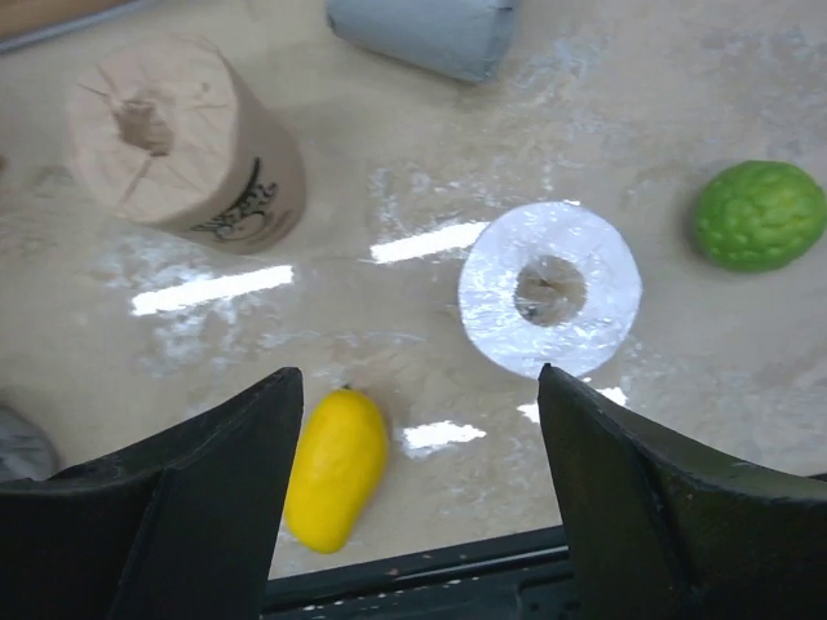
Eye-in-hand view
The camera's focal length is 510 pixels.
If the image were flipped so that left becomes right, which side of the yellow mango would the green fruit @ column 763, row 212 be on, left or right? left
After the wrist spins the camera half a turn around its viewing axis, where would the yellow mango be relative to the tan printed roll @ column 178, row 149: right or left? left
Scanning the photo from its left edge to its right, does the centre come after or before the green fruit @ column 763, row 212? before
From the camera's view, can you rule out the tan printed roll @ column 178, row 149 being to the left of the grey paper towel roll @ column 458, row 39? no
